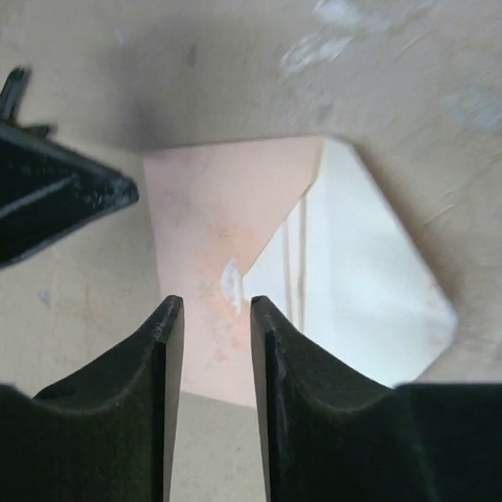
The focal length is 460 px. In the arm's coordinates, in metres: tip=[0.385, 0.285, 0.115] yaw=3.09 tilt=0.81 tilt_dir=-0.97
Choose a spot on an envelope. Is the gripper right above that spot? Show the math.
Envelope: at (276, 225)
Spot straight below the gripper: (324, 275)
Offset right in the picture ≈ -0.027 m
Offset up in the picture ≈ 0.024 m
Picture right, in the arm's axes = (cos(yaw), sin(yaw)) = (cos(3.09), sin(3.09)) = (-0.999, 0.052)
Picture up, in the arm's axes = (-sin(yaw), cos(yaw)) = (-0.052, -0.999)
Move = offset right × picture right + offset up × picture up = -0.027 × (-0.999, 0.052) + 0.024 × (-0.052, -0.999) = (0.026, -0.025) m
Target = tip + move = (0.385, 0.285) + (0.026, -0.025) = (0.411, 0.260) m
Length of the move = √(0.026² + (-0.025)²) = 0.036 m
Lined up (within 0.02 m)? 0.036 ≥ 0.02, so no
